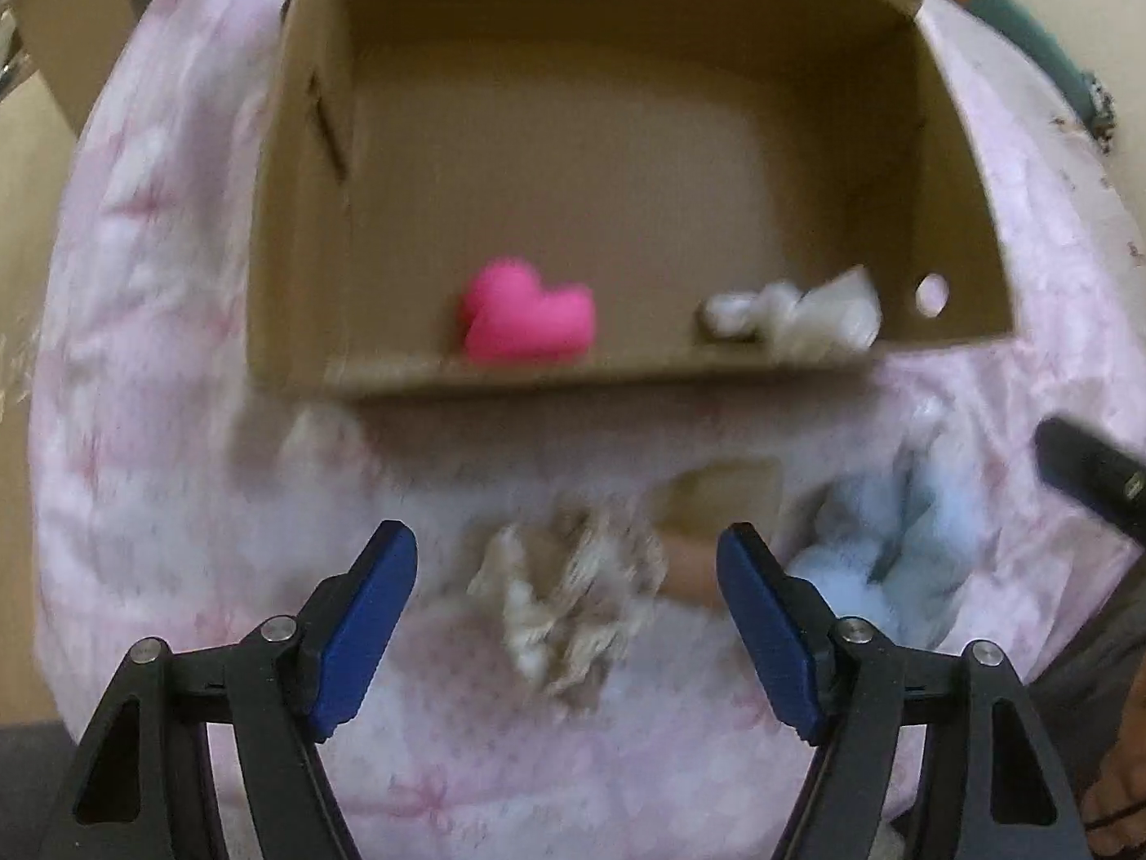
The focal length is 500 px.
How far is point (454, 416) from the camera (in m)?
0.178
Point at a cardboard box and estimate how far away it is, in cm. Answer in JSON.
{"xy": [660, 100], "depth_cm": 22.9}
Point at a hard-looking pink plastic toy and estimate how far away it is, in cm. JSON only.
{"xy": [511, 314], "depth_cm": 16.6}
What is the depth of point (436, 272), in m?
0.193
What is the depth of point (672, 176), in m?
0.226
